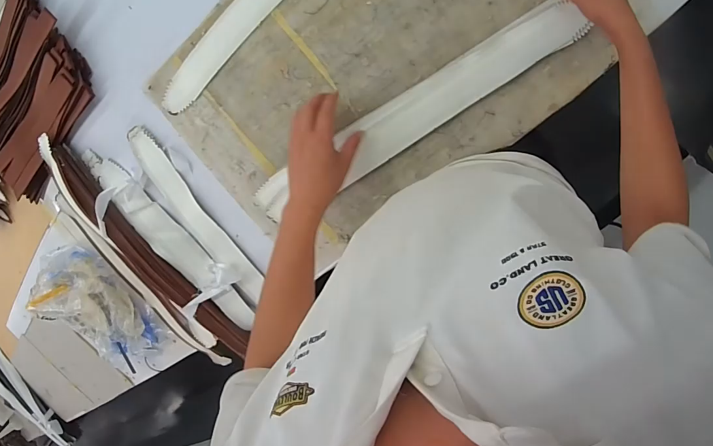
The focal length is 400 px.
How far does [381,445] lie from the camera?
0.203 metres

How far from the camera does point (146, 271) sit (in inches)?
27.41

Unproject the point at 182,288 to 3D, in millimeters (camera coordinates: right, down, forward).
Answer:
(-322, 129, 699)

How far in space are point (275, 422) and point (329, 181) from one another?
308 millimetres

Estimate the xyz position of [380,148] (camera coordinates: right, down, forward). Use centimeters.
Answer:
(3.5, -10.7, 57.5)

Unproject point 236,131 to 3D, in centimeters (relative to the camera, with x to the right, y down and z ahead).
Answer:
(-18.4, -13.8, 59.0)

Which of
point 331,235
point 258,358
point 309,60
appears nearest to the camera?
point 258,358

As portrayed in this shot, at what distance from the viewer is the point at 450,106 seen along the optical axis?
533mm

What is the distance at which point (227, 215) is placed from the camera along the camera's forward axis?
0.658 metres

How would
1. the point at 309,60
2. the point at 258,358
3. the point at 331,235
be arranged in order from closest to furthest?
the point at 258,358
the point at 309,60
the point at 331,235

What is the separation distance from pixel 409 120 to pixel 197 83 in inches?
12.85

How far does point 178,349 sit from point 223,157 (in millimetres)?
520

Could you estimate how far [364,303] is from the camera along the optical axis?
0.310m

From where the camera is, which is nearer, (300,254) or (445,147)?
(300,254)

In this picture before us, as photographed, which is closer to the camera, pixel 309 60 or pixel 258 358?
pixel 258 358

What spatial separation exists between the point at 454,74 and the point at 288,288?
0.352m

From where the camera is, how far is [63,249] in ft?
2.276

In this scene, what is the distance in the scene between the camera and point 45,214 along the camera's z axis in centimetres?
70.1

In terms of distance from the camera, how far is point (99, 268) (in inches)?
27.85

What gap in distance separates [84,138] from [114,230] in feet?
0.595

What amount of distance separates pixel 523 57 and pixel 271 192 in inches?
16.71

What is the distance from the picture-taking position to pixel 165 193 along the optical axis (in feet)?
2.090

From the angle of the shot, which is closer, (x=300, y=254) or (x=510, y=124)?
(x=300, y=254)
